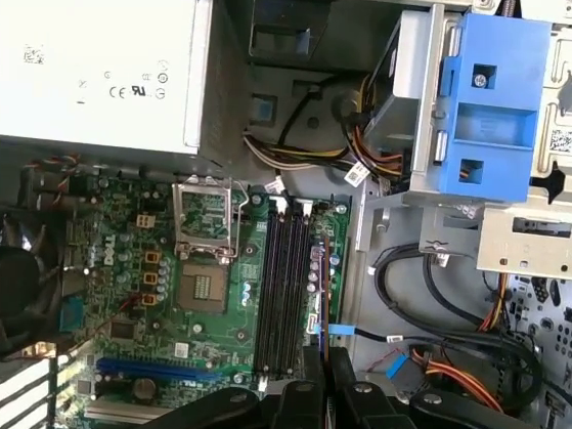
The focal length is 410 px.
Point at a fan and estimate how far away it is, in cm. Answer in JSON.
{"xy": [14, 281], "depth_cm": 25.3}
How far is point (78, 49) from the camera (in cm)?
19.6
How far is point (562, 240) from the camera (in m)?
0.196
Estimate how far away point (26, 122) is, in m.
0.200
